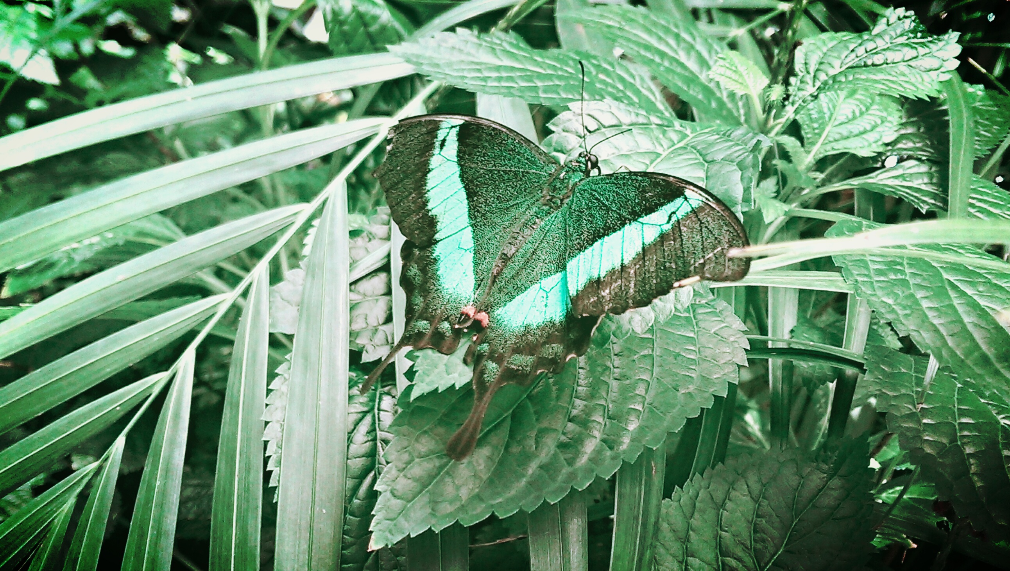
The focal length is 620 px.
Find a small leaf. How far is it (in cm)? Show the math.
Location: (529, 71)
Endpoints: (390, 47), (661, 95)
Size in pixels = √((661 - 390)² + (95 - 47)²) = 275 px
True size ≈ 6.3 cm
Depth = focal length × true size / size in pixels = 620 × 6.3 / 275 = 14.2 cm
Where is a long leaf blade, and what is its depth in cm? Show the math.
Location: (316, 406)
Endpoints: (301, 570), (341, 188)
Size in pixels = √((341 - 301)² + (570 - 188)²) = 384 px
True size ≈ 8.2 cm
Depth = focal length × true size / size in pixels = 620 × 8.2 / 384 = 13.2 cm
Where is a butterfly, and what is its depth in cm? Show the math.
Location: (532, 247)
Endpoints: (405, 247), (744, 245)
Size in pixels = √((744 - 405)² + (247 - 245)²) = 339 px
True size ≈ 7.2 cm
Depth = focal length × true size / size in pixels = 620 × 7.2 / 339 = 13.2 cm
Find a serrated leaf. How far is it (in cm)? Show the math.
Location: (559, 421)
Endpoints: (375, 511), (741, 326)
Size in pixels = √((741 - 375)² + (511 - 326)²) = 410 px
True size ≈ 8.3 cm
Depth = focal length × true size / size in pixels = 620 × 8.3 / 410 = 12.6 cm
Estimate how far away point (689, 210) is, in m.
0.116
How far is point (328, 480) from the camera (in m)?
0.129
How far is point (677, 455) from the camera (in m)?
0.157
